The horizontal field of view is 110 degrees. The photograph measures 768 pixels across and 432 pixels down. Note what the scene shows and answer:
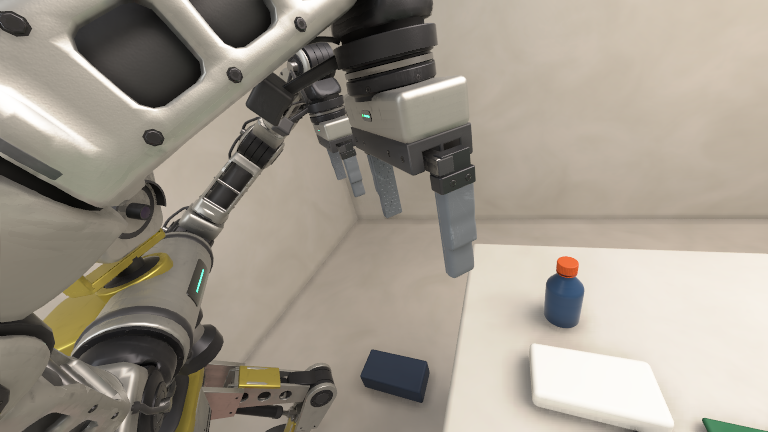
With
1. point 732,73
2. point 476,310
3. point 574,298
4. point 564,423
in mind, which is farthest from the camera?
point 732,73

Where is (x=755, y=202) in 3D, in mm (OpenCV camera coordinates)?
(2106, -77, 1551)

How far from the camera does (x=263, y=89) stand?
172 mm

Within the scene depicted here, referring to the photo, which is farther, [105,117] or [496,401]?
[496,401]

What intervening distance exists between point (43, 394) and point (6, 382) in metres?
0.060

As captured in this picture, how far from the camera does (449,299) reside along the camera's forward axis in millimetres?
1584

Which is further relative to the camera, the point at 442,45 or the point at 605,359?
the point at 442,45

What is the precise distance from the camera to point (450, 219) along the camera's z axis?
173mm

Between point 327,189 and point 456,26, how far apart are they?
1.413 m

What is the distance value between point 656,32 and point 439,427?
2072mm

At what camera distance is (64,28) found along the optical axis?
0.080 meters

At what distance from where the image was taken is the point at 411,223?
2397mm

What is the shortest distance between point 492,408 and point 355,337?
117.3 cm

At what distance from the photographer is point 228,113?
4.758 feet

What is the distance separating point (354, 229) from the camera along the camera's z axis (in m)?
2.530

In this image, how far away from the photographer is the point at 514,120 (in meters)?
1.758

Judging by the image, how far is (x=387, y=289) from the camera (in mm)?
1766

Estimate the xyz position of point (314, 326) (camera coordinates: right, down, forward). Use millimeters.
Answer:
(-416, 661, 1636)

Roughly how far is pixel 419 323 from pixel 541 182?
1.285m

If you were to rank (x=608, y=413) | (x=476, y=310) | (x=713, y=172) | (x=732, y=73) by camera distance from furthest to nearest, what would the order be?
(x=713, y=172)
(x=732, y=73)
(x=476, y=310)
(x=608, y=413)

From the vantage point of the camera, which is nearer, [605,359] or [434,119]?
[434,119]

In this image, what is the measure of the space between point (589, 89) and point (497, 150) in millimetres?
574

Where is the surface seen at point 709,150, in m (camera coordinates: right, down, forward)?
(1.788, -0.360, 1.502)
